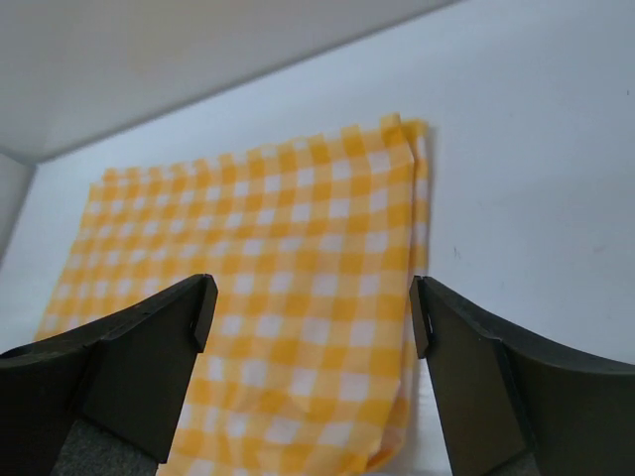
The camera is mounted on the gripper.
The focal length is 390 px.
Input: With respect to the gripper, is the cloth near column 305, row 227 located on the left or on the right?
[A] right
[B] left
Output: [B]
Input: How much more must the gripper move forward for its fingers to be level with the cloth near column 305, row 227?
[A] 9 in
[B] 17 in
Output: [A]
